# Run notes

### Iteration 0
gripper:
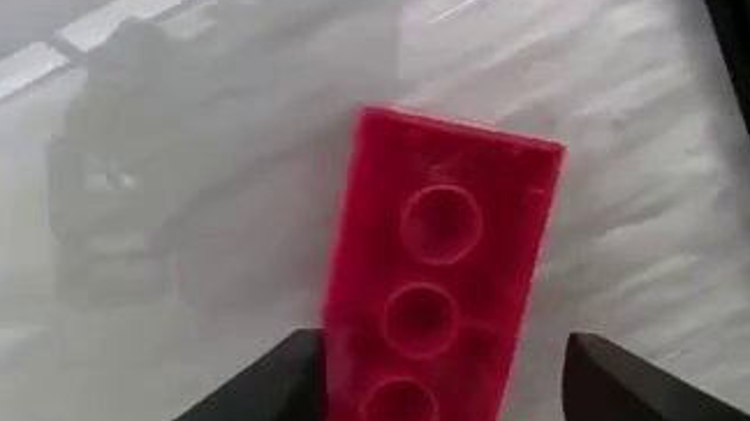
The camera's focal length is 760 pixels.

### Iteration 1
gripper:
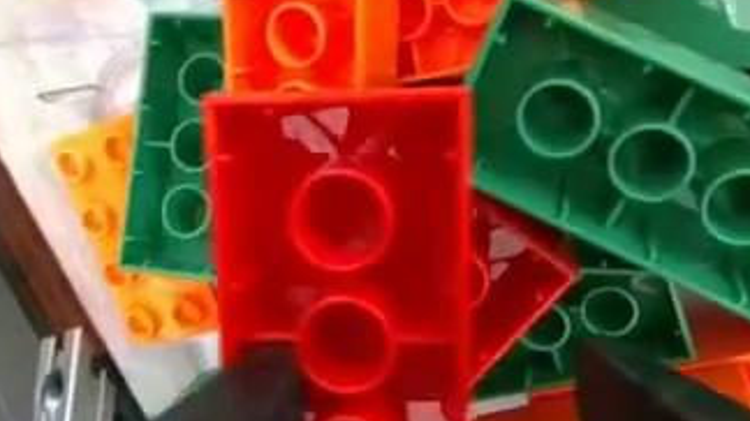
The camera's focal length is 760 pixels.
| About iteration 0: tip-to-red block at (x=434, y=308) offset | left: 2 mm / up: 0 mm / forward: 19 mm |
